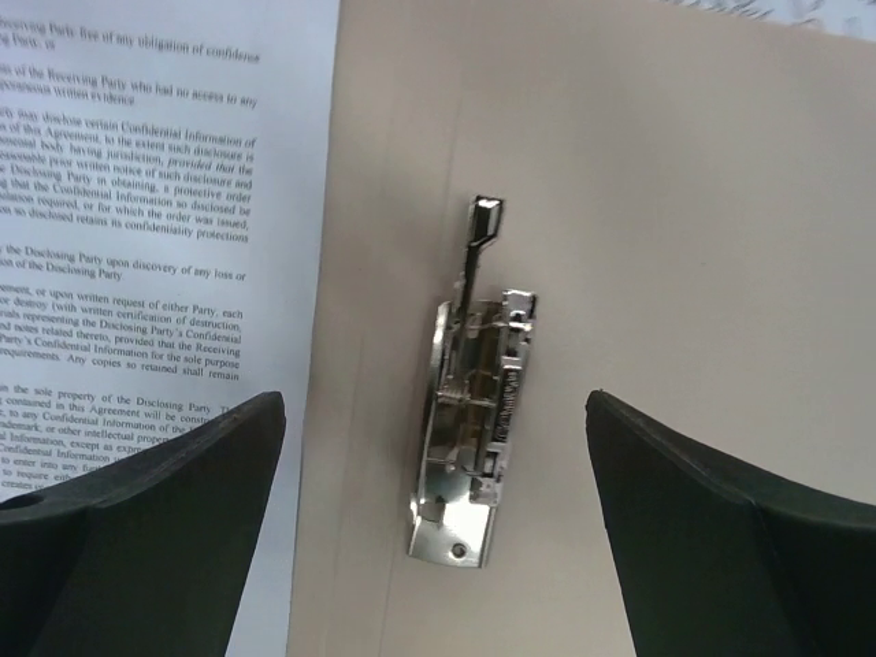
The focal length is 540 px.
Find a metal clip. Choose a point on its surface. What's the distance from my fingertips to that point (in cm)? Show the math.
Where the fingertips would meet: pixel (433, 404), depth ≈ 14.9 cm
Metal clip: pixel (472, 438), depth ≈ 17.7 cm
Forward = object depth − fingertip depth = 17.7 − 14.9 = 2.8 cm
Right of the fingertips ≈ 1.3 cm
Down from the fingertips ≈ 1.5 cm
Straight-line distance = √(forward² + right² + down²) = √(2.8² + 1.3² + 1.5²) = 3.4 cm
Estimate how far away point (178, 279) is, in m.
0.177
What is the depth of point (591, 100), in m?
0.175
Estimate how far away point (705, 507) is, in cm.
8.2
